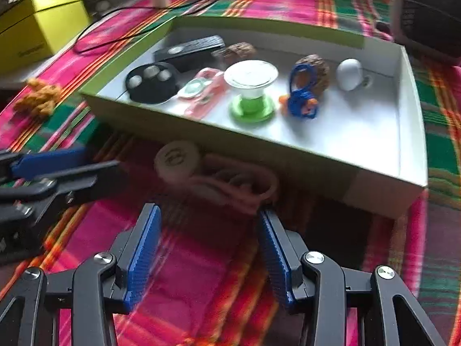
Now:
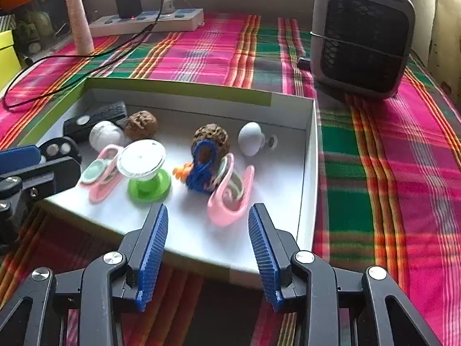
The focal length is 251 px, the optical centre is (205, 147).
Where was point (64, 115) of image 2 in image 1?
[151, 48]
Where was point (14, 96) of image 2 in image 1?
[86, 43]
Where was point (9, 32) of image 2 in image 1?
out of view
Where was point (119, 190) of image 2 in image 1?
[219, 110]
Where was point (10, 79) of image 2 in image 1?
[79, 30]
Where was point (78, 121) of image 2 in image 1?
[170, 51]
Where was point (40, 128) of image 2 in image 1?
[127, 56]
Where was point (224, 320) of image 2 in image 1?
[335, 244]
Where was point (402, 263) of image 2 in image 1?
out of view
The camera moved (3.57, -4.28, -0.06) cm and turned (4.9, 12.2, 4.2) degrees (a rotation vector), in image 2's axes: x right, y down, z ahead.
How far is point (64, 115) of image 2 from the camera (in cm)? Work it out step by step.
Match in image 1: (151, 48)
Lens distortion: too large to triangulate
Estimated depth ≈ 23.2 cm
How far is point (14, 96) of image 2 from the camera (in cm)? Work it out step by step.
Match in image 1: (86, 43)
Lens distortion: too large to triangulate
Estimated depth ≈ 32.7 cm
